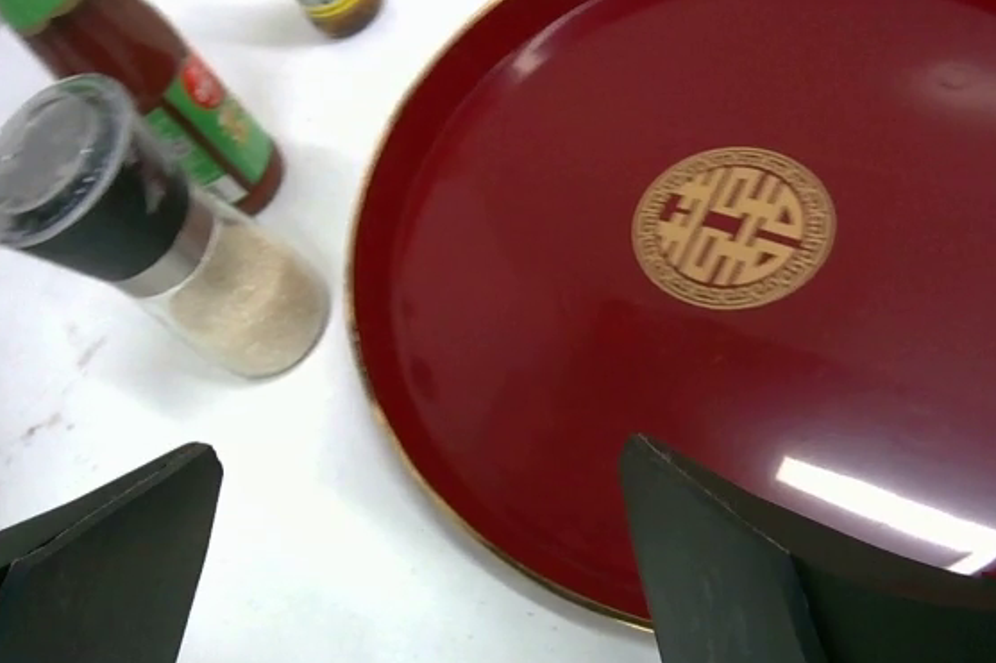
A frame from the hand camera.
Give your best guess for how wide the gold emblem is. 0.071 m
For this image, determine the depth of the gold emblem. 0.265 m
Judging from the image, how far is the gold emblem at [734, 227] from the sauce bottle at [74, 13]? 0.258 m
